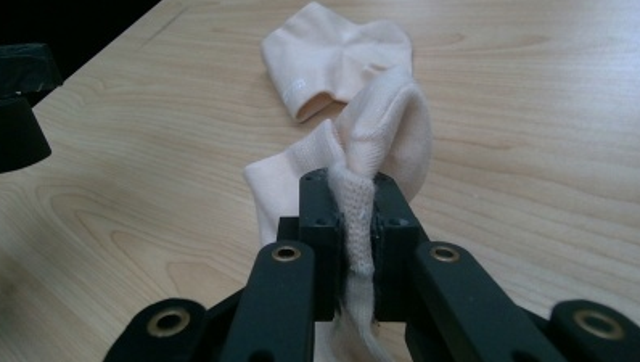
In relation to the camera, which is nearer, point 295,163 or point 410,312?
point 410,312

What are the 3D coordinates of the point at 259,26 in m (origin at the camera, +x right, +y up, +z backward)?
(-0.060, 0.153, -0.345)

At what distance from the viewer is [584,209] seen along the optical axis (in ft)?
0.492

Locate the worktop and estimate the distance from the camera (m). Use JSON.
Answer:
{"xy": [539, 108], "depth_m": 0.188}

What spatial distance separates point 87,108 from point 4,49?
18.1 centimetres

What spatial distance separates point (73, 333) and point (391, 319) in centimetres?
19.2

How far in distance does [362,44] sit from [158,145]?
0.567 feet

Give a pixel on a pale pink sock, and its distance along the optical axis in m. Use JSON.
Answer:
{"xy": [362, 147], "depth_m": 0.097}

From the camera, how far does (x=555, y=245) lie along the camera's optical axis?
5.70 inches

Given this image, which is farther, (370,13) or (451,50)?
(370,13)

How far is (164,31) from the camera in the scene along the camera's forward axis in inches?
16.11

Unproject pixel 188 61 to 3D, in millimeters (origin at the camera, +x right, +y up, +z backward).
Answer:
(-130, 118, -343)

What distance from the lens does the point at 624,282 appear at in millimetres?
130

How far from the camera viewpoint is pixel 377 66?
0.225 meters

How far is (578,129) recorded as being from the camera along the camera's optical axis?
0.174m

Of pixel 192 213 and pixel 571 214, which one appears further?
pixel 192 213

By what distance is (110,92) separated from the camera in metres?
0.353

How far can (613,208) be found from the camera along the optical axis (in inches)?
5.78
